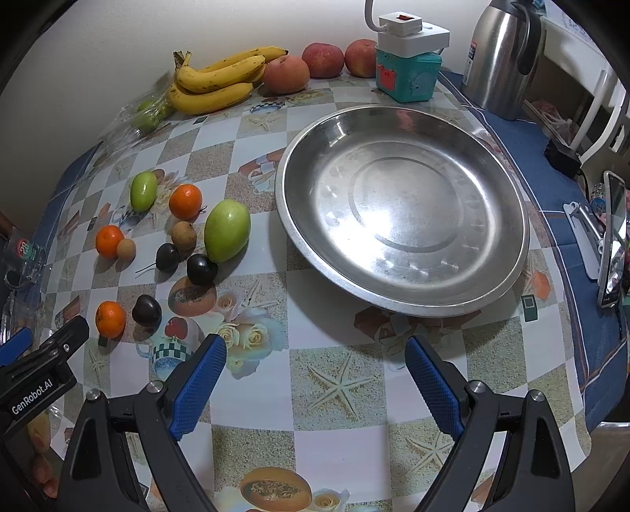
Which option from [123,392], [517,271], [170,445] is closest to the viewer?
[170,445]

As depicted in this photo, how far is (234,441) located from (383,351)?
13.3 cm

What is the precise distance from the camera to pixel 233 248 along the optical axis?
182 millimetres

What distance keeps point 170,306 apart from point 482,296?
0.253m

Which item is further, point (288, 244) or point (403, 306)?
point (288, 244)

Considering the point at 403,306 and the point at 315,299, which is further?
the point at 315,299

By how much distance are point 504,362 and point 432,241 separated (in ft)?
0.407

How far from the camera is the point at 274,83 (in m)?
0.279

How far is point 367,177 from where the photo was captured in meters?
0.222

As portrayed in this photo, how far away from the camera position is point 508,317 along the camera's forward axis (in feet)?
0.507

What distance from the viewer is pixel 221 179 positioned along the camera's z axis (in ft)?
0.795

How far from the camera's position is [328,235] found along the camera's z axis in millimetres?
197

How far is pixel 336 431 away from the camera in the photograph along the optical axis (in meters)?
0.142

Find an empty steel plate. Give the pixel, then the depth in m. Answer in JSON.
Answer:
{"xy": [402, 209], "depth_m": 0.205}

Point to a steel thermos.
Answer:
(500, 59)

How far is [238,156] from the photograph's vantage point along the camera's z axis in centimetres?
25.2

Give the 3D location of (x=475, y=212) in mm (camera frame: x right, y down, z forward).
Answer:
(160, -58, 194)

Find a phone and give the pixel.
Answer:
(614,236)

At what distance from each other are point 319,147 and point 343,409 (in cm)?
23.4

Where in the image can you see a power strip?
(411, 42)

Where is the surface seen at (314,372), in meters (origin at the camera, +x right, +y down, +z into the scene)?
(0.001, 0.072, 0.161)
